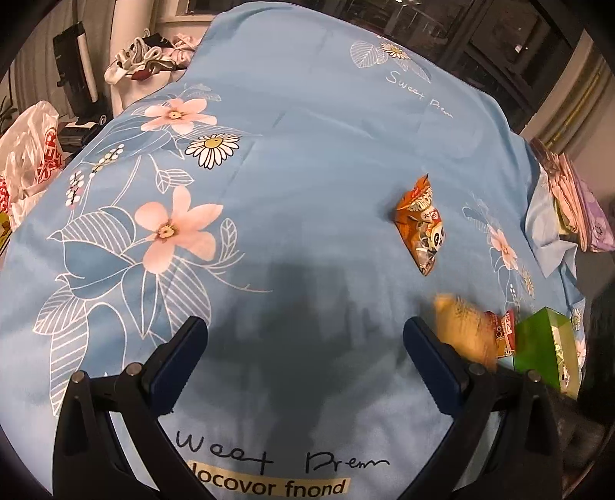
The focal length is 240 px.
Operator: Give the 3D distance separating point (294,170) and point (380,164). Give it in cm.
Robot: Roughly 14.8cm in a straight line.
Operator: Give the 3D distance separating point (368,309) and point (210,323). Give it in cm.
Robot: Roughly 12.3cm in a straight line.
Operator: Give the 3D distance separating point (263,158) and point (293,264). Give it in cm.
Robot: Roughly 12.5cm in a straight line.
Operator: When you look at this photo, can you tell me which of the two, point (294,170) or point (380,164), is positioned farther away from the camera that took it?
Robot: Point (380,164) is the farther one.
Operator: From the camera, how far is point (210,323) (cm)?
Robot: 14.2cm.
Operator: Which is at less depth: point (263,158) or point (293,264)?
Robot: Going with point (293,264).
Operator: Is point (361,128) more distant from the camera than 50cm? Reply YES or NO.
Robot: NO.
